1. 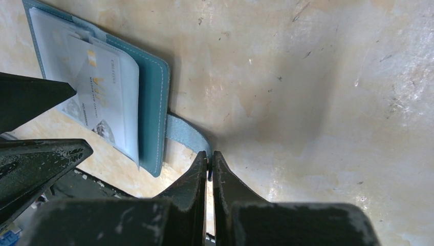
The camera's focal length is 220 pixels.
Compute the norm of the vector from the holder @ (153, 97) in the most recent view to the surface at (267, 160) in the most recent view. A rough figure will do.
9 centimeters
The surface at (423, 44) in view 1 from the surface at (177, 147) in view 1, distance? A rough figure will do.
15 centimeters
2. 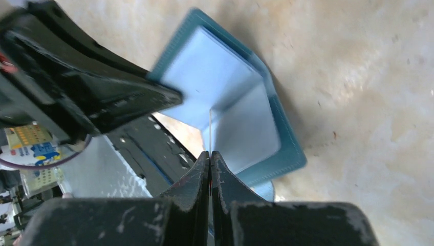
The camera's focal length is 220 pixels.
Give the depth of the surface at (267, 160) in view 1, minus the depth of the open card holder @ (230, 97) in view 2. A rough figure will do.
-6 centimeters
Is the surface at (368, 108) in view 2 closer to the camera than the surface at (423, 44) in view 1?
no
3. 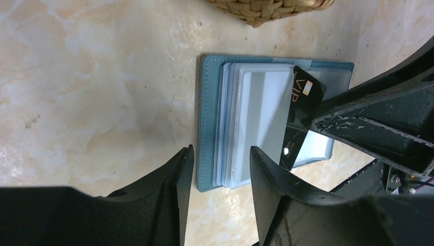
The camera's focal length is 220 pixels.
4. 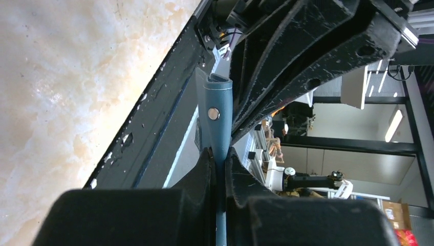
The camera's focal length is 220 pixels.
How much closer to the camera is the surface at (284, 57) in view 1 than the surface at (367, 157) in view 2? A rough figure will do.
4 centimeters
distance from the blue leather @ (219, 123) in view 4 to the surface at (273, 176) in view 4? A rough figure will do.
97 centimeters
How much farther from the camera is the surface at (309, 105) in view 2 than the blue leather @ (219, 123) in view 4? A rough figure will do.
5 centimeters
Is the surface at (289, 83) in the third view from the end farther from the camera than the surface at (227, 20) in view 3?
yes
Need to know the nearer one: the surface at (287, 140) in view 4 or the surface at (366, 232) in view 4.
the surface at (366, 232) in view 4
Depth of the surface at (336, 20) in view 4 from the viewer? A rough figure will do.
10 centimeters
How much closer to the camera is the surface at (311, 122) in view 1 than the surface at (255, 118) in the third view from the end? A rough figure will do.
6 centimeters
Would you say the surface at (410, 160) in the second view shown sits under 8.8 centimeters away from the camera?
no
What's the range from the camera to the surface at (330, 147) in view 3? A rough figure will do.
25 centimeters
